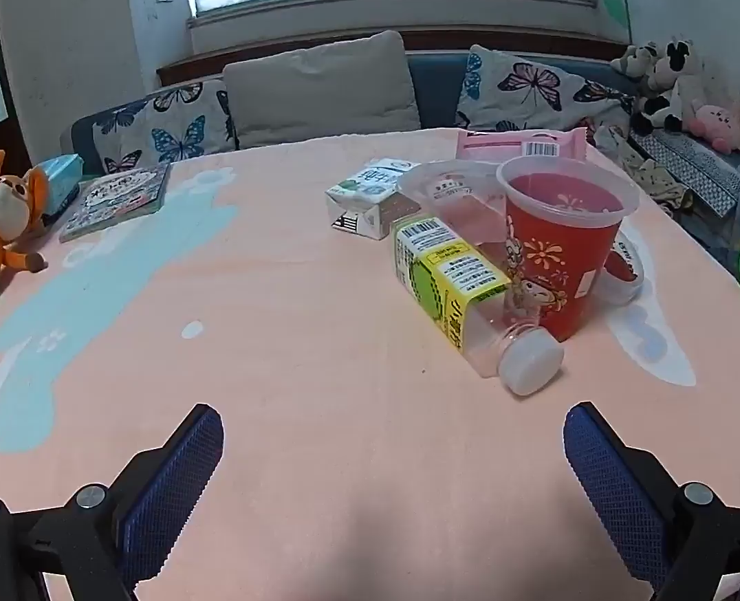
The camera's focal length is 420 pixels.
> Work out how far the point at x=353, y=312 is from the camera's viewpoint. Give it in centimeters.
33.0 centimeters
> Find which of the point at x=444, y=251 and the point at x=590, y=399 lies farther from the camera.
The point at x=444, y=251
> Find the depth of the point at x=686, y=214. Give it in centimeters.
96.4 centimeters
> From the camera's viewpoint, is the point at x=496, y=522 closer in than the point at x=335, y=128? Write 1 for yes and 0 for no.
1
